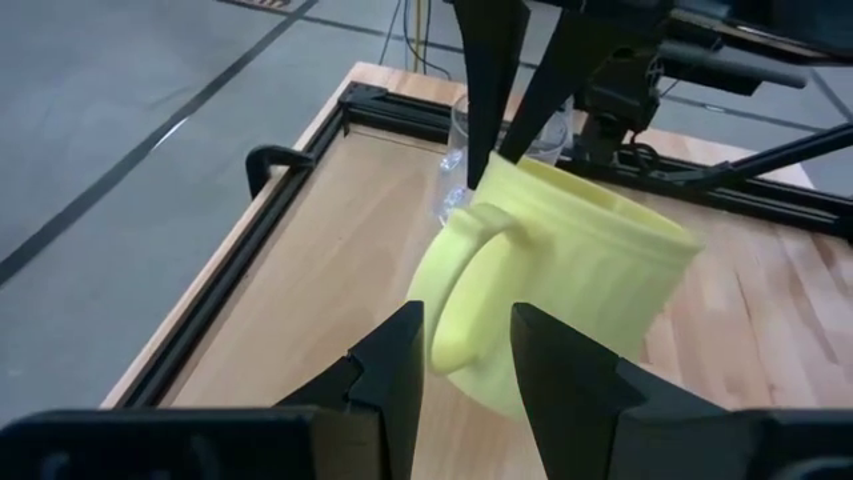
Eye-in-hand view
Query: What are the camera-frame x, y, z coordinates of the handle, in m? The axes are x right, y down, z forward.
Result: [0.013, -0.007, 0.124]
Query: Starting at the gripper's fingertips, how far do you go along each camera axis (x right, y down, z forward) to get to the yellow mug? Answer in m as x, y, z.
Result: [0.028, -0.019, 0.027]
